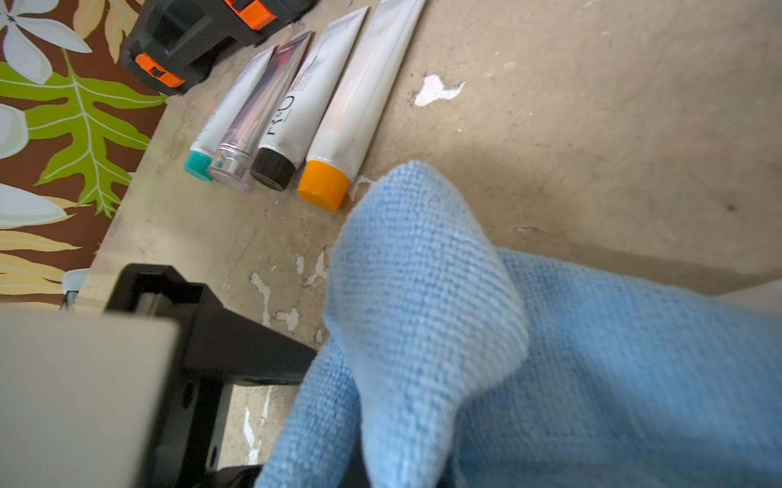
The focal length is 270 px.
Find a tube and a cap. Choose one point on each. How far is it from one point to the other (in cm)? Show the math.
Tube: pixel (237, 149), depth: about 23.1 cm
Cap: pixel (324, 184), depth: about 16.5 cm
Offset in the image plane: about 9.7 cm
Depth offset = 23.1 - 16.5 = 6.6 cm
Straight-line distance = sqrt(offset in the image plane^2 + depth offset^2) = sqrt(9.7^2 + 6.6^2) = 11.7 cm
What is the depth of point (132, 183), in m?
0.486
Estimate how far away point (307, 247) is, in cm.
19.3
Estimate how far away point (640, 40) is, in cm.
11.6
